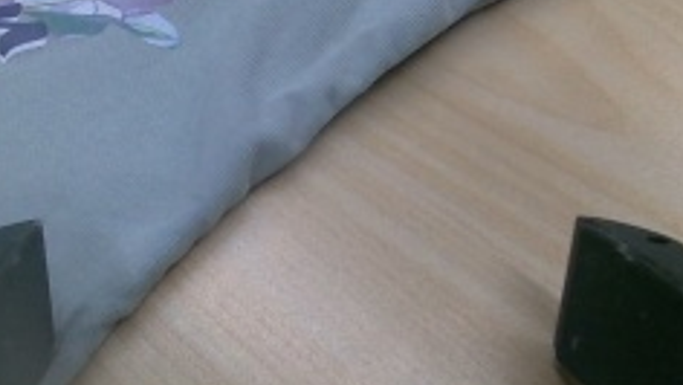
What is the true 3D distance from the spot at 560,192 to the spot at 374,328? Give it in metres. Roughly is fine. Digits only. -> 0.04
Can you tell how far the spot at 560,192 is from the camera? Give it in metres. Roughly is fine. Digits only. -> 0.12
What's the camera's distance to the spot at 305,68? Give it in metres. Roughly is fine. Digits only. -> 0.12
